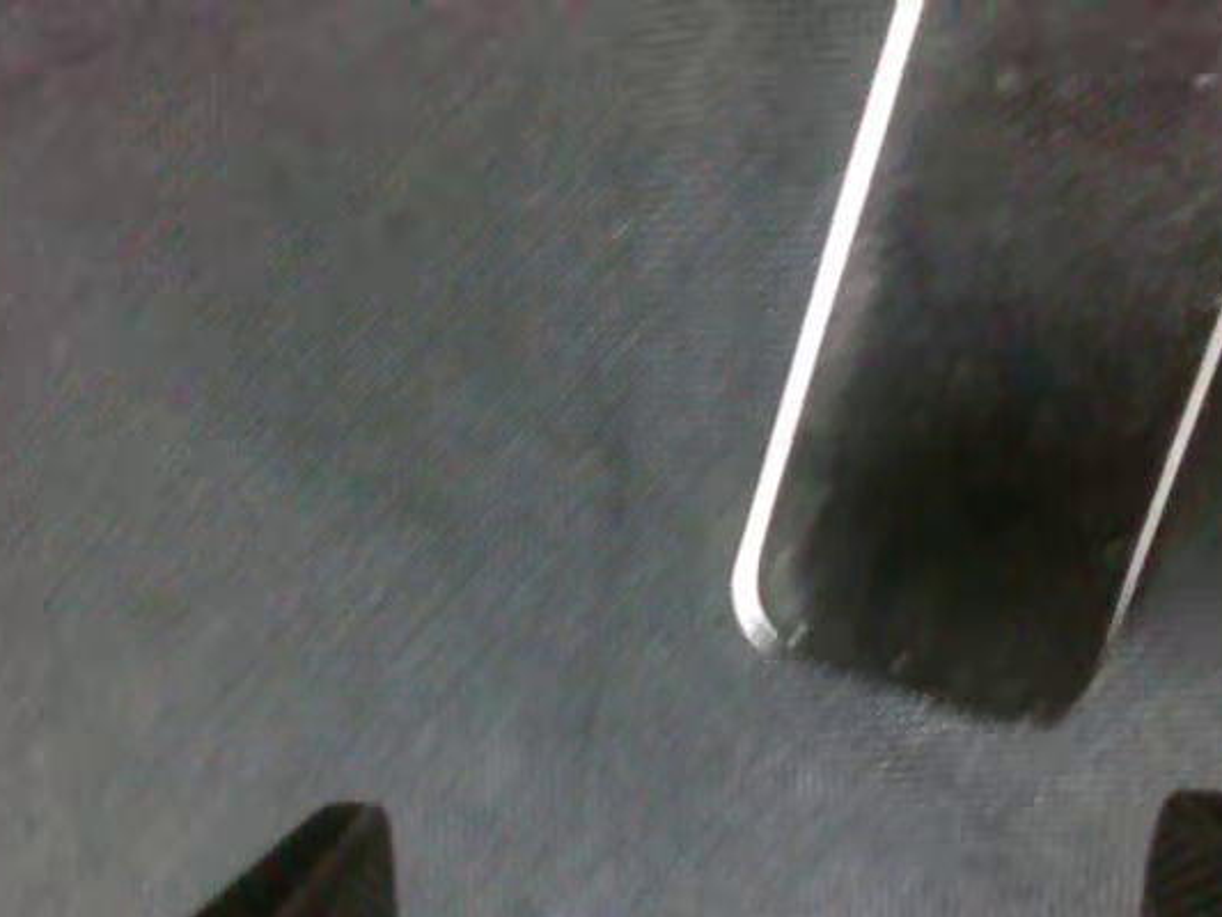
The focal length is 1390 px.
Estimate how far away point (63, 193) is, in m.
0.248
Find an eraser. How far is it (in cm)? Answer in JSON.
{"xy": [1048, 322], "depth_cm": 20.6}
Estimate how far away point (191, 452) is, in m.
0.254
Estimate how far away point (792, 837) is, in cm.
24.8
